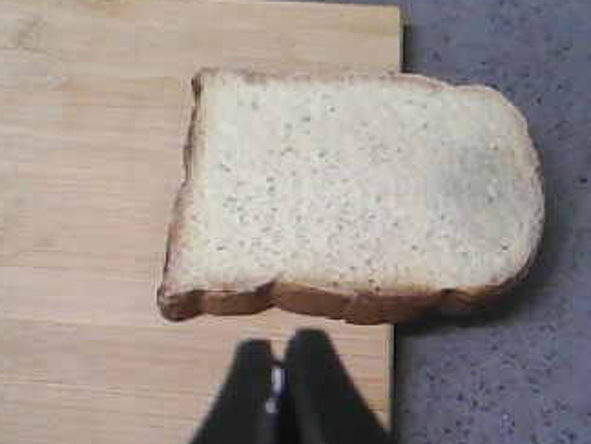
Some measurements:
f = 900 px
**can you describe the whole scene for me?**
a slice of bread with a brown crust and dark specks lies partly on a light wooden board, with its rounded end sticking out past the board's edge. the board sits on a grey speckled surface. the dark, blurry tips of a gripper show at the bottom of the picture.

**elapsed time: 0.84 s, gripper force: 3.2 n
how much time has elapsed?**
0.84 s

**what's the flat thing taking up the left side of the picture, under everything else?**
a light wooden board

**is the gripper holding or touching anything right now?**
no, the gripper isn't holding or touching anything.

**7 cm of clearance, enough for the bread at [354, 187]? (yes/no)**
no

